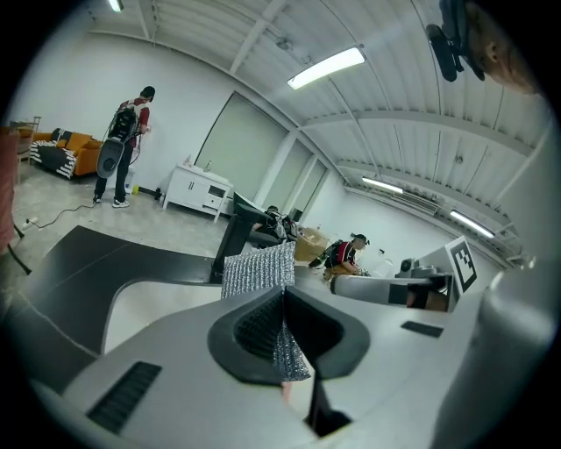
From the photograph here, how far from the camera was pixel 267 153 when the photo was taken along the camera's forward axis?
2.90 meters

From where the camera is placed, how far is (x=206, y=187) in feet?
6.60

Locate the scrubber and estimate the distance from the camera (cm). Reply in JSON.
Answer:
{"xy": [259, 270], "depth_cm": 12.2}

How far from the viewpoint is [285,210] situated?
379.7 centimetres

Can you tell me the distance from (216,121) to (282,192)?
90.25 inches

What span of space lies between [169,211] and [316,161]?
3.76 metres

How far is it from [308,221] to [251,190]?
2190mm

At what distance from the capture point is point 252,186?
3.06 metres

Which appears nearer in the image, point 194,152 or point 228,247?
point 228,247

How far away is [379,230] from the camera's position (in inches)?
147.89

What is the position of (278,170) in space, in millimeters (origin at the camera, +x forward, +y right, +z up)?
(3125, -71, 1320)

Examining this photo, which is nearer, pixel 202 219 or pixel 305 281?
pixel 305 281

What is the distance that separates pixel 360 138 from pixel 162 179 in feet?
13.01

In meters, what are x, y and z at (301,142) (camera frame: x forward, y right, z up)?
(3.179, 0.528, 2.172)

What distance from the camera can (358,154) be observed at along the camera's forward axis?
286.8 centimetres

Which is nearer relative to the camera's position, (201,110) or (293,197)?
(201,110)

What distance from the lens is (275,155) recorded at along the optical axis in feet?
9.93

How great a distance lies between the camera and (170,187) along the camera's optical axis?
1.69 meters
